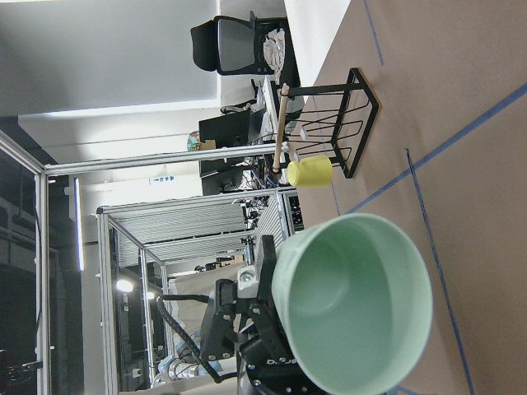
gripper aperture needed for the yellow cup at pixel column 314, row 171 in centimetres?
Around 6 centimetres

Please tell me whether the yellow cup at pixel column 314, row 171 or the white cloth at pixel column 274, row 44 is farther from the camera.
The white cloth

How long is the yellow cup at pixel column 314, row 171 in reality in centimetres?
Around 10 centimetres

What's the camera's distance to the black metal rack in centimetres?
Around 92 centimetres

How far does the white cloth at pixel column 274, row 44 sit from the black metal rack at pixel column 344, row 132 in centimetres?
Around 250 centimetres

